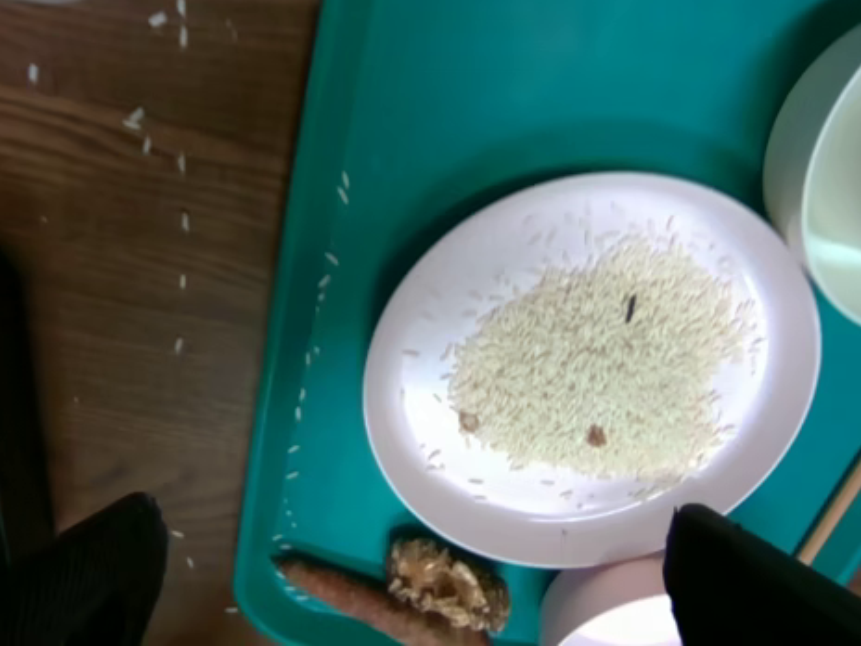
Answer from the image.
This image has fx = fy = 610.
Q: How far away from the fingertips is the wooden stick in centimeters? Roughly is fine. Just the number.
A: 30
